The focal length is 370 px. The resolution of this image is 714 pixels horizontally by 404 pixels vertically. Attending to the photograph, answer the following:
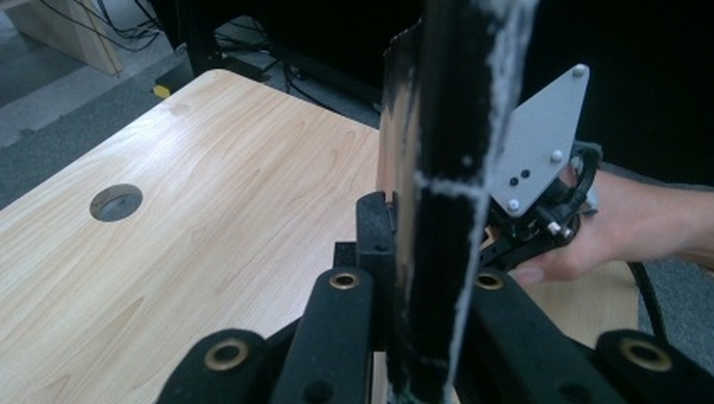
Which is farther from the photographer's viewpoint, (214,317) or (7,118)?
(7,118)

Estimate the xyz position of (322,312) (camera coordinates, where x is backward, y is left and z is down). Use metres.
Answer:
(-0.066, 0.006, 0.020)

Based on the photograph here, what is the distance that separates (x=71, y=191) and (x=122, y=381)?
219 mm

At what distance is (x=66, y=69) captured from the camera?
146.0 centimetres

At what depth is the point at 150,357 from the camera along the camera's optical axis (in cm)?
29.1

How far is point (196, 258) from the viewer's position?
34.8 cm

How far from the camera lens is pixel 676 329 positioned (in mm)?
1020

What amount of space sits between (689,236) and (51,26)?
1.987m

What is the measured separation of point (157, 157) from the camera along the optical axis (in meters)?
0.423

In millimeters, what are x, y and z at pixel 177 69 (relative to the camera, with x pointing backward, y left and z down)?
(-1503, 745, -548)

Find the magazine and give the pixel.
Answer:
(447, 152)

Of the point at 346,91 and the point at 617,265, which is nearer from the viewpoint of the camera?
the point at 617,265

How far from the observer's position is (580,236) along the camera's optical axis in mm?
236

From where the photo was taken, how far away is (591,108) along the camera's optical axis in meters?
1.123

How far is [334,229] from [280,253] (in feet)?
0.197

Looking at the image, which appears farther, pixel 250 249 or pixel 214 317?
pixel 250 249

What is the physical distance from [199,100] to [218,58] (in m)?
1.086

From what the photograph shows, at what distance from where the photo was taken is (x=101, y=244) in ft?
1.143
